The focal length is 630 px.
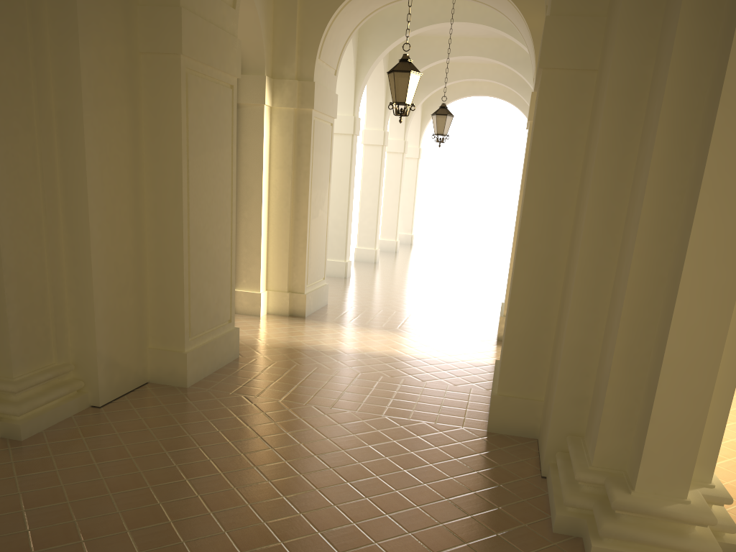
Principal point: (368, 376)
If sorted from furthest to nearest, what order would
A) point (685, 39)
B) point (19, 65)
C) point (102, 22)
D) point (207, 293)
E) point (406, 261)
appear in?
point (406, 261) > point (207, 293) > point (102, 22) > point (19, 65) > point (685, 39)

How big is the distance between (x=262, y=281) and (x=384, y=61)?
33.3ft

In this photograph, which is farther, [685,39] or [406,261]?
[406,261]

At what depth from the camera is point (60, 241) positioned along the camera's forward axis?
6.14m

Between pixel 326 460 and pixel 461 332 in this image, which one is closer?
pixel 326 460

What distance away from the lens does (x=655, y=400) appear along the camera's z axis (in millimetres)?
4287

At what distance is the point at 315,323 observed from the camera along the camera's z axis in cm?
1118

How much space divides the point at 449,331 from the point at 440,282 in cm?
601

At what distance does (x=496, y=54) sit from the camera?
17901 millimetres

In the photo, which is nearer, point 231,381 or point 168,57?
point 168,57

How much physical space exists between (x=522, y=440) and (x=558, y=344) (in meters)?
1.24

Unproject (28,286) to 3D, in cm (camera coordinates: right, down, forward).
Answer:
(-316, -84, 586)

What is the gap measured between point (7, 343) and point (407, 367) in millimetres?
4992

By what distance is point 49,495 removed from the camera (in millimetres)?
4828

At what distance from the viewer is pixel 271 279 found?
11529 millimetres

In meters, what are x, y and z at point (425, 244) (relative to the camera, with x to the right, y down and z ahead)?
(2.60, -5.95, 28.28)

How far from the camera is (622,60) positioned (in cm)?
474

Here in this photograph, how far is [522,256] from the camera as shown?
20.5ft

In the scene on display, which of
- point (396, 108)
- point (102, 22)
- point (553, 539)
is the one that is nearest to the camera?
point (553, 539)

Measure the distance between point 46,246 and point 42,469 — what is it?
2.19 m

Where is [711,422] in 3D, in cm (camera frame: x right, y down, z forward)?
(250, 34, 459)

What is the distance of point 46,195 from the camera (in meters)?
5.88

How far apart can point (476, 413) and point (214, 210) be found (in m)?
3.97
